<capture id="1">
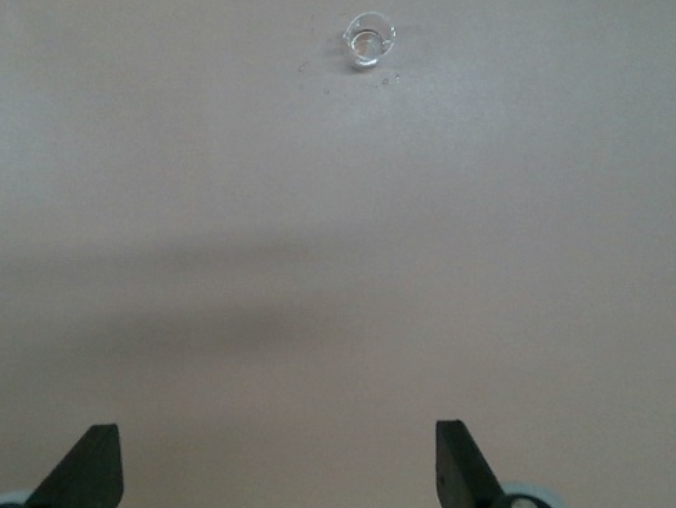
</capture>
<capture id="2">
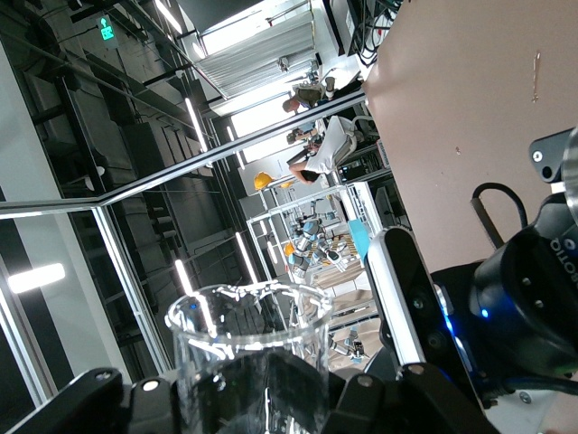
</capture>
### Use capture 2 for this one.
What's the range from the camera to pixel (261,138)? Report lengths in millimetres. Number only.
1295

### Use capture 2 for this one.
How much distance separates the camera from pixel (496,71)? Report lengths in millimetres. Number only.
487

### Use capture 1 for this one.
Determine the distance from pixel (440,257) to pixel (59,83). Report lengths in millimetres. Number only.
481

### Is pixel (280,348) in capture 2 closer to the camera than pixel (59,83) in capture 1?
yep

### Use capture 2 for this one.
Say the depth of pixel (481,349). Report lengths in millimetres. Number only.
226

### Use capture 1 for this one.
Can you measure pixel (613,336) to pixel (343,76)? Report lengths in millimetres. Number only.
436

